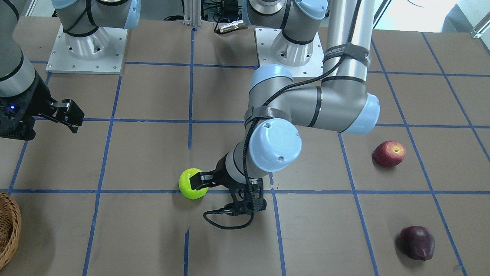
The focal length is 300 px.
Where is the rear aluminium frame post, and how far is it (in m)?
(192, 17), 1.161 m
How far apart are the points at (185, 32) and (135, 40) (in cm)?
19.0
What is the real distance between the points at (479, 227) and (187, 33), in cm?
111.3
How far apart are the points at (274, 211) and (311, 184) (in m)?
0.146
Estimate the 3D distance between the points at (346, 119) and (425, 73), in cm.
86.3
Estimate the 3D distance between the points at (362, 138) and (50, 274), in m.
0.966
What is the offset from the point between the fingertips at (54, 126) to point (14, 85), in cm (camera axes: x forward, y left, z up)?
-18.8, -4.0, 4.8
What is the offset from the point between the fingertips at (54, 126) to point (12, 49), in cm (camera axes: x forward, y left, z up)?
-22.0, -5.8, 9.2
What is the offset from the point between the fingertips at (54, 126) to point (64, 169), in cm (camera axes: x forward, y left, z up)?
22.6, 8.9, -10.9
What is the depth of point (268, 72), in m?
0.520
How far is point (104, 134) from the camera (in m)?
0.935
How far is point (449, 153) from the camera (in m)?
0.954
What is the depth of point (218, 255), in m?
0.773
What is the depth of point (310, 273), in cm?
76.3
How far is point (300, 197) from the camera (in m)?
0.862
